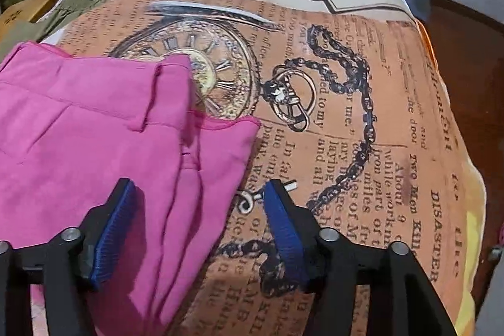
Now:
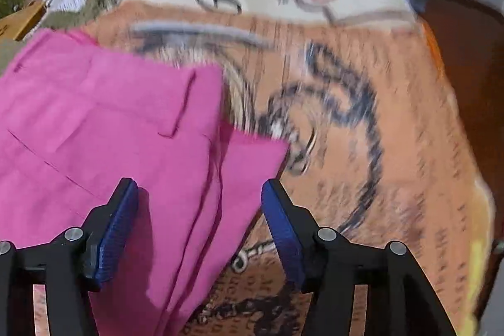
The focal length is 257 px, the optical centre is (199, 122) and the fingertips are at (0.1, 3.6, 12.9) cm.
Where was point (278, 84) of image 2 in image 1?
[282, 57]
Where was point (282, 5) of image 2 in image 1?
out of view
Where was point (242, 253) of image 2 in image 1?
[247, 196]
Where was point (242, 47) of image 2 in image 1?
[250, 25]
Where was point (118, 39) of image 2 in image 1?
[137, 16]
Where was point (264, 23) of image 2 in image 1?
[271, 7]
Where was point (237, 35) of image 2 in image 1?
[246, 16]
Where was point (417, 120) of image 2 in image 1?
[409, 93]
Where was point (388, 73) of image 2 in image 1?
[382, 52]
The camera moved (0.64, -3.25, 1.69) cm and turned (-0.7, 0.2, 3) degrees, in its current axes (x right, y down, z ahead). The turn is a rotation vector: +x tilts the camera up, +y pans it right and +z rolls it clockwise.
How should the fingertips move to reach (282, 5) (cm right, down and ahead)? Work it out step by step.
Same point in image 1: out of view, so can't triangulate
Estimated depth ≈ 25.1 cm
Right of the camera ≈ 9.2 cm
Down from the camera ≈ -12.9 cm
From the fingertips = (right, down, depth) − fingertips = (9.2, -12.9, 25.1) − (0.1, 3.6, 12.9) = (9.1, -16.5, 12.2) cm
Would closing now pinch that exact spot? no
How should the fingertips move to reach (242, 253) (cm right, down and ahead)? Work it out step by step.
Same point in image 1: (247, 196)
Lens distortion: too large to triangulate
Estimated depth ≈ 12.8 cm
Right of the camera ≈ 2.4 cm
Down from the camera ≈ 7.3 cm
From the fingertips = (right, down, depth) − fingertips = (2.4, 7.3, 12.8) − (0.1, 3.6, 12.9) = (2.3, 3.7, -0.1) cm
Would closing now pinch that exact spot? no
